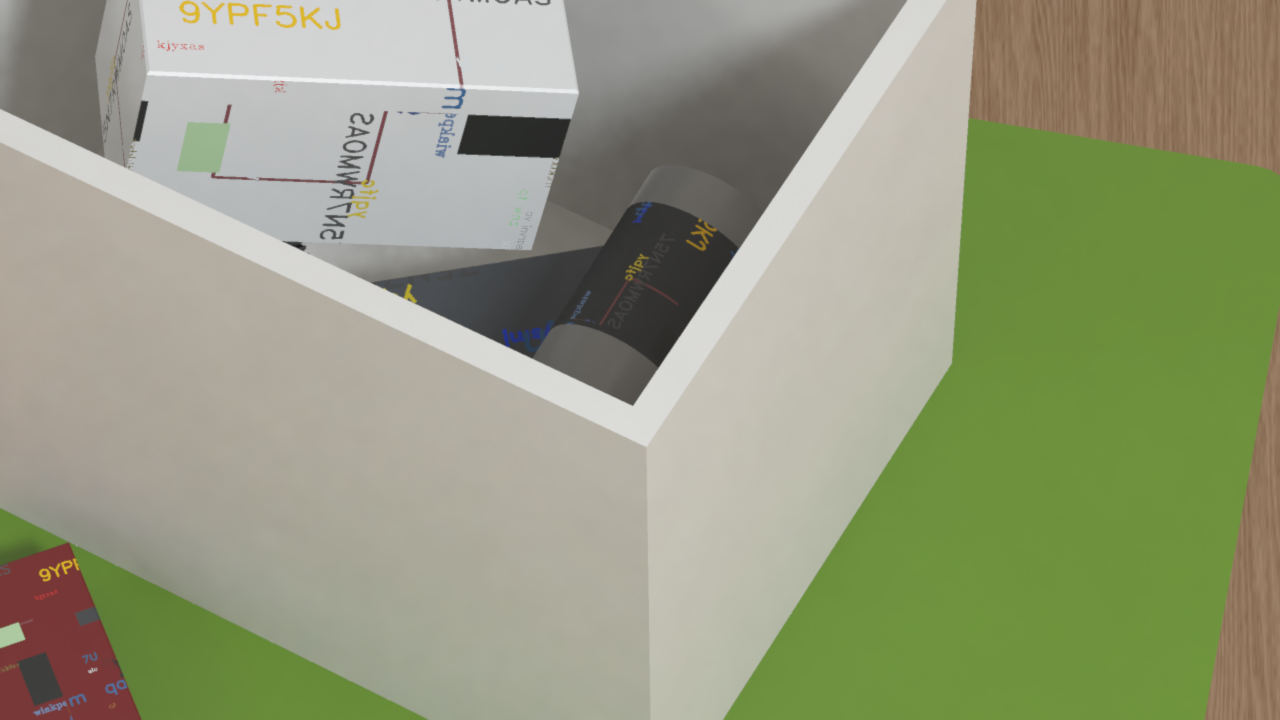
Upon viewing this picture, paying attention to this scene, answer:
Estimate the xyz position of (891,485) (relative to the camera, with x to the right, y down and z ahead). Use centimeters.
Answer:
(8.1, 4.1, 180.2)

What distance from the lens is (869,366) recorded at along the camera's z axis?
173.4 cm

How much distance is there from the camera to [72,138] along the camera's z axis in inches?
72.88

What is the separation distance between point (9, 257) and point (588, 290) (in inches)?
6.97

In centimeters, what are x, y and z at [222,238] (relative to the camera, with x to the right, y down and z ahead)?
(-11.9, -3.5, 159.0)

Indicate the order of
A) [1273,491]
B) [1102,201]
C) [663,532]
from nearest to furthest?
1. [663,532]
2. [1102,201]
3. [1273,491]

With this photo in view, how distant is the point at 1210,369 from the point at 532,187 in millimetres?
261

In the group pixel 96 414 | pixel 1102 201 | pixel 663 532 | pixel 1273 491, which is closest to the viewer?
pixel 663 532

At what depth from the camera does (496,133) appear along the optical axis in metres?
1.675

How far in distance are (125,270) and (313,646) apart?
0.590 feet

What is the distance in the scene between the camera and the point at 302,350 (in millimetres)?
1611

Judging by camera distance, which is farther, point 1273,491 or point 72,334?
point 1273,491

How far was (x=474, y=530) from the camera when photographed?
1641 millimetres

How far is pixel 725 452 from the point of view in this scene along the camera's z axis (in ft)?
5.333

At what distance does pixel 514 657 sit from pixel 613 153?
0.205 meters

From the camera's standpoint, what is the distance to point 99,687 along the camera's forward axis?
5.669 ft

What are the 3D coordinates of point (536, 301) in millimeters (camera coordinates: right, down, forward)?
(-33, -18, 1751)

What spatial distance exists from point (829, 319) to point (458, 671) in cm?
16.4

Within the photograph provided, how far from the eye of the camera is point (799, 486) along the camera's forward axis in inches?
67.65

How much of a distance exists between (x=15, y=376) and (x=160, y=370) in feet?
0.240

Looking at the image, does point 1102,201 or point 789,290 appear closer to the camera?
point 789,290

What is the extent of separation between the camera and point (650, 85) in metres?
1.775

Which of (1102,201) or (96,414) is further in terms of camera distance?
(1102,201)
